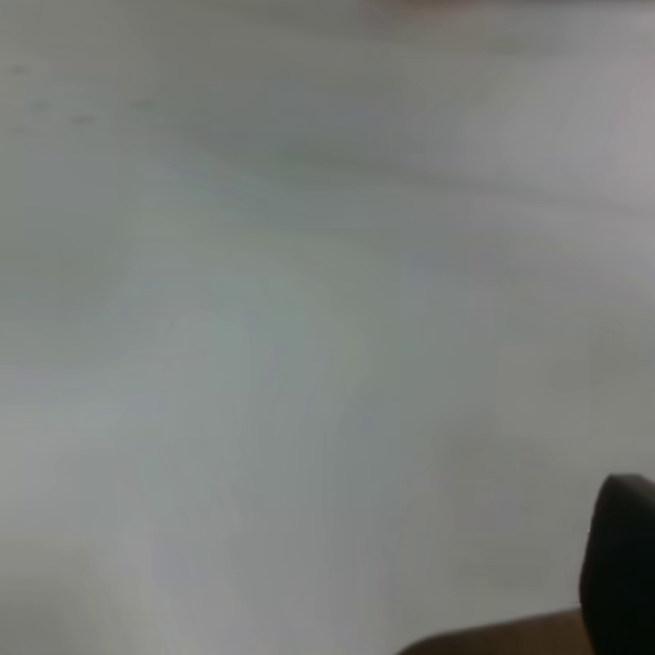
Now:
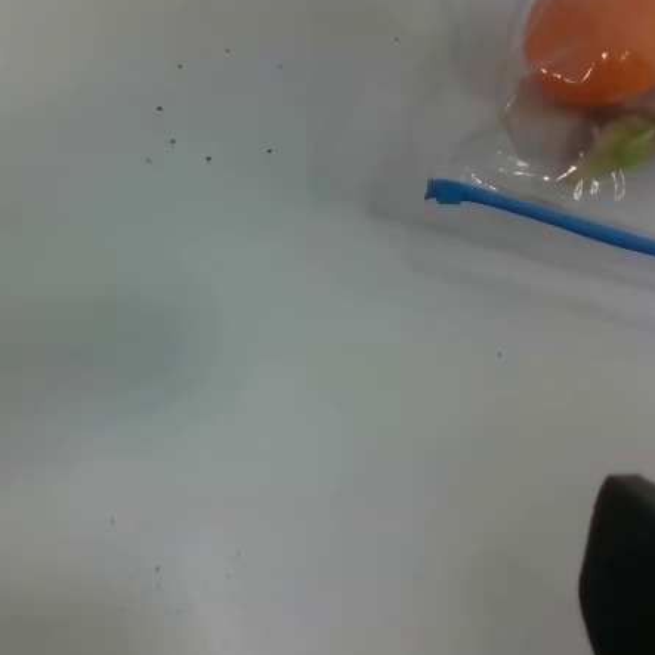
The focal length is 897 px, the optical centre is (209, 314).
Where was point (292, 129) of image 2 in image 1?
[151, 133]
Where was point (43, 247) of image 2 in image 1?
out of view
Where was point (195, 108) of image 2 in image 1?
[46, 121]
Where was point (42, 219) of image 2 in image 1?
out of view
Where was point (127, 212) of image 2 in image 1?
out of view
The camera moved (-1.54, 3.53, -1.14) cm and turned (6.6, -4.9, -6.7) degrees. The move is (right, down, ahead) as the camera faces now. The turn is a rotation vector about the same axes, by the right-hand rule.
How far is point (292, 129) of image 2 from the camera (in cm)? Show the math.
In image 1: (151, 133)
Lens distortion: small
Corrected for the turn = (151, 133) rotated by (-6.6, 4.9, 6.7) degrees = (243, 238)
Disparity in y = 238 - 129 = 109 px
Pixels from centre = 238 - 314 = -76 px
Depth = (focal length * move down - pixels from centre * move ahead) / disparity = (897 * 3.53 - (-76) * (-1.14)) / 109 = (3166.41 - 86.64) / 109 = 3079.77 / 109 = 28.3 cm
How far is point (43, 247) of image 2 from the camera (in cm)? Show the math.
In image 1: out of view, so can't triangulate
Estimated depth ≈ 27.4 cm
